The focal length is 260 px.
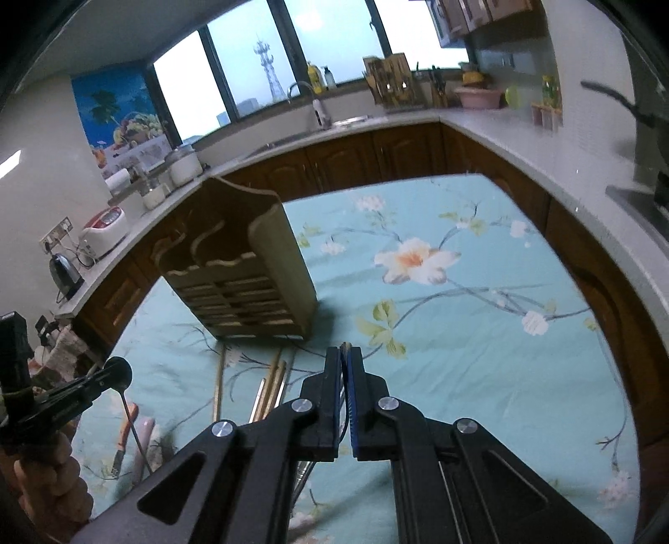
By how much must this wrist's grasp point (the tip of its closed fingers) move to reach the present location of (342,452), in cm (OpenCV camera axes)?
(0.1, 9.3, 4.1)

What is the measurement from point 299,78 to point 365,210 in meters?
2.163

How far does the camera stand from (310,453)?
66 millimetres

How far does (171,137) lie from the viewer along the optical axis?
1.905 metres

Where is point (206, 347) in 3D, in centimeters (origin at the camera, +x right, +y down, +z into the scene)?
(-17.6, 8.1, 30.1)

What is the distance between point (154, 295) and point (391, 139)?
127.6cm

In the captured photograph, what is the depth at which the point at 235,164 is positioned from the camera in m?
1.437

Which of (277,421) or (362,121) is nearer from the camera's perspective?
(277,421)

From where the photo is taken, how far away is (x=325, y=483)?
15.4 centimetres

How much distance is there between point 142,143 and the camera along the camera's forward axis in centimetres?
154.1

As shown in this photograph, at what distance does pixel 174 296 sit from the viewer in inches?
17.43

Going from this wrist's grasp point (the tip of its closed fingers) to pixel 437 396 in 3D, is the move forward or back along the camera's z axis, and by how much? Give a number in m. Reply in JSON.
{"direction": "forward", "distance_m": 0.054}

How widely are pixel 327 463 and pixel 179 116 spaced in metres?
3.045

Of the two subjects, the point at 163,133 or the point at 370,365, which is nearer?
the point at 370,365

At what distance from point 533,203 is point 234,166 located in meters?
1.584

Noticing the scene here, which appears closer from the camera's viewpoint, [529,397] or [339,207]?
[529,397]

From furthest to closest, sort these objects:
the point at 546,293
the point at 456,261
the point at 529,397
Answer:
the point at 456,261
the point at 546,293
the point at 529,397

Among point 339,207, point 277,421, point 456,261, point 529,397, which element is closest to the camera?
point 277,421

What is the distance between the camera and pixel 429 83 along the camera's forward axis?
142.0 centimetres

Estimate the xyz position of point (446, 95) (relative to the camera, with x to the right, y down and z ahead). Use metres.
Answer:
(0.770, -1.376, 1.358)

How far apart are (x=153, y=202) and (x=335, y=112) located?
1.571m

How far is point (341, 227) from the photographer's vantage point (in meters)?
0.421

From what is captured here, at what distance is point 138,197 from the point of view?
1429 mm

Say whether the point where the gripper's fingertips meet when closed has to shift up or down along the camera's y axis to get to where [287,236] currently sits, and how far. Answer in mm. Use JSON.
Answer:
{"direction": "up", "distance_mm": 85}

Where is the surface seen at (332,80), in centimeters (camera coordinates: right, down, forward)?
(-6.1, -170.5, 162.4)

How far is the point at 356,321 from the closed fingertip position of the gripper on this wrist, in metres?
0.139

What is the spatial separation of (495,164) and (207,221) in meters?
0.688
